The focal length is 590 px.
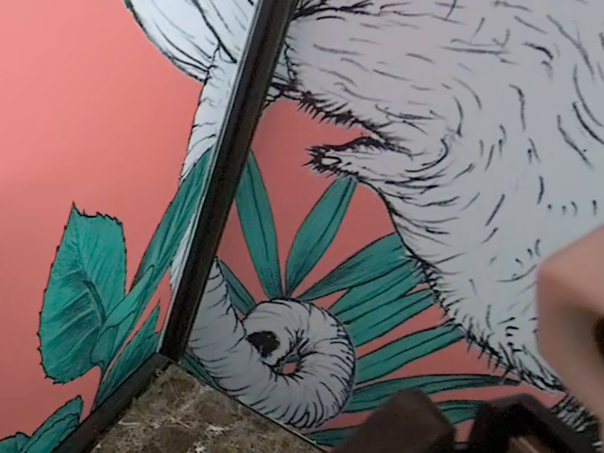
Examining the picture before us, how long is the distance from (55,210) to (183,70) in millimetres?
203

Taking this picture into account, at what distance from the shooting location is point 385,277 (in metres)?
0.747

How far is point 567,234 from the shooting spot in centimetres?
69.2

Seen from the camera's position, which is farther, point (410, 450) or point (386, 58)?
point (386, 58)

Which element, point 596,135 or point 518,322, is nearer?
point 596,135

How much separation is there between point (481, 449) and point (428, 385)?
1.977 ft

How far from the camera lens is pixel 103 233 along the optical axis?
0.532 m

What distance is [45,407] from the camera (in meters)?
0.533

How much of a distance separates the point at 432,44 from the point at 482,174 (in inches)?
5.22

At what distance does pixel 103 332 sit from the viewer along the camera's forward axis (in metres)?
0.612

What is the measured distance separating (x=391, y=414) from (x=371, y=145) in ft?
1.814

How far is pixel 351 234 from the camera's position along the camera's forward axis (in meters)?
0.743

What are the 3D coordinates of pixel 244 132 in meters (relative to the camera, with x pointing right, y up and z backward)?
(-0.074, 0.104, -0.727)

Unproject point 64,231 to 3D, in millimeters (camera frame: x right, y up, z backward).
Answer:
(-196, -2, -463)

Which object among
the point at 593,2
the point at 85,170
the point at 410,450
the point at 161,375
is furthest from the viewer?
the point at 161,375

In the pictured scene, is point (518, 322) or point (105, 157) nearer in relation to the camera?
point (105, 157)

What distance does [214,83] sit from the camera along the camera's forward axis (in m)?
0.659

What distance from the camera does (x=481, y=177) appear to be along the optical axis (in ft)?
2.284

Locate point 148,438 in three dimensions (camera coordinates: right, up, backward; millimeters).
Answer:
(-169, -223, -634)

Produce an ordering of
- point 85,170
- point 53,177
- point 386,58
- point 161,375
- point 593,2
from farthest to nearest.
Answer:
point 161,375, point 386,58, point 593,2, point 85,170, point 53,177

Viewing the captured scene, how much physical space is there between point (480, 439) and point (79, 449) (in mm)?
529

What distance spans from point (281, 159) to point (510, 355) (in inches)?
12.44

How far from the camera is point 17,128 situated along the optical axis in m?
0.361
